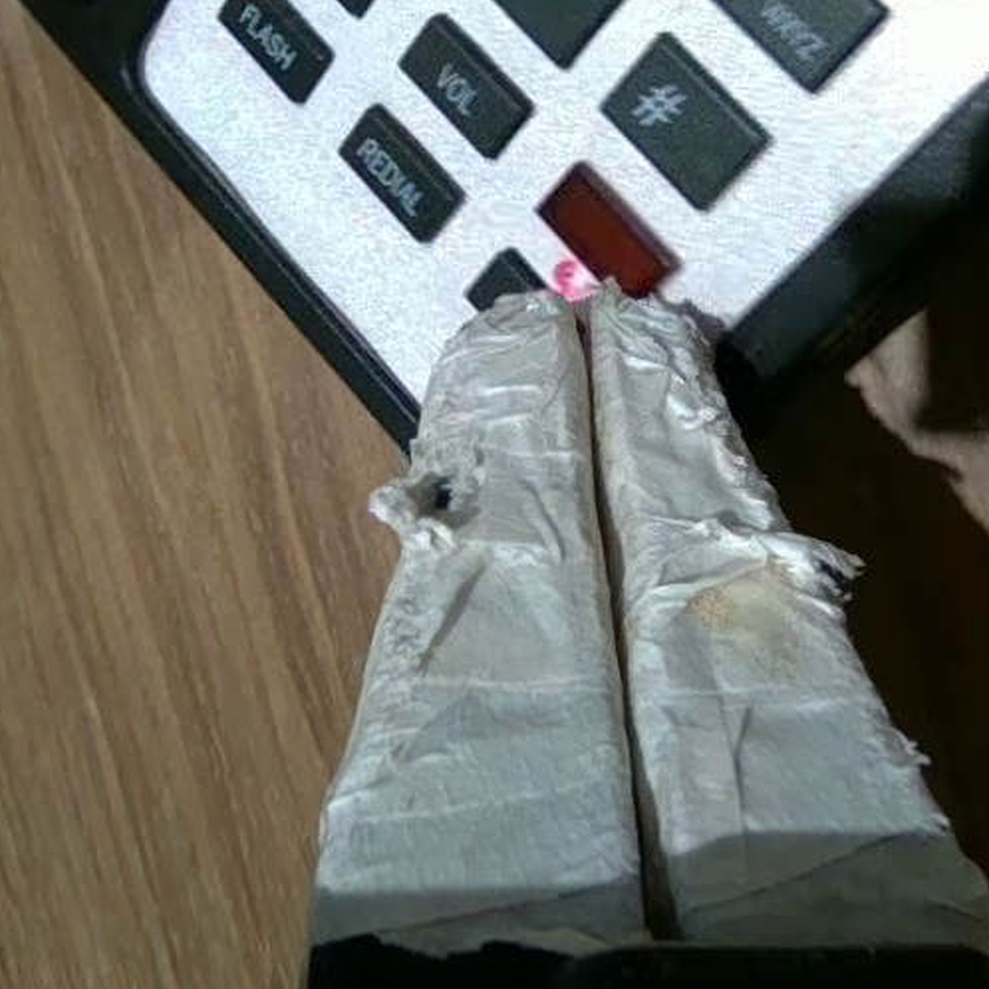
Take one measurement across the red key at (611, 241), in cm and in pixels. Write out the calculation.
Physical size ~ 1.5 cm
Edge pixels: (556, 186), (658, 287)
Size in the image = sqrt((658 - 556)**2 + (287 - 186)**2) = 144 px
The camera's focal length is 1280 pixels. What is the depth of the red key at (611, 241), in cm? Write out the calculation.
Depth = focal length * physical size / size in the image = 1280 * 1.5 / 144 = 13.3 cm
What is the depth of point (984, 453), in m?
0.15
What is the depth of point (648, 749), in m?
0.07
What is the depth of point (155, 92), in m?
0.16
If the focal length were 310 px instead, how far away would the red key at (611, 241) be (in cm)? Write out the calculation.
Depth = focal length * physical size / size in the image = 310 * 1.5 / 144 = 3.2 cm
